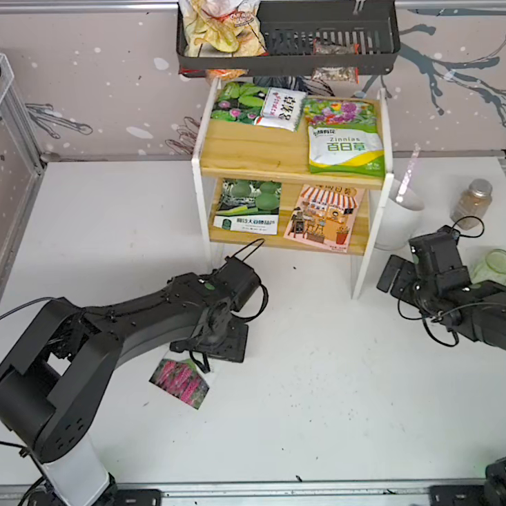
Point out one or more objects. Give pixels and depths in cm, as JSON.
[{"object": "amber small bottle", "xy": [473, 202], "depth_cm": 103.5}, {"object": "pink straw spoon", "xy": [403, 186], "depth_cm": 103.5}, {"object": "pink shop picture packet", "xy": [326, 216], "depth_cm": 91.2}, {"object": "white cup", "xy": [413, 200], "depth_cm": 102.8}, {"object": "dark green lower seed bag", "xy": [253, 207], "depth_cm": 93.0}, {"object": "wooden two-tier shelf", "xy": [284, 170], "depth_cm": 75.5}]
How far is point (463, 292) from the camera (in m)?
0.676
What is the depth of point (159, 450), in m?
0.827
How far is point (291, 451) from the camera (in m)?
0.807
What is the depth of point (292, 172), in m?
0.753
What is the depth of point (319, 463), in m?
0.802
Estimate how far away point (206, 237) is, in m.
0.883
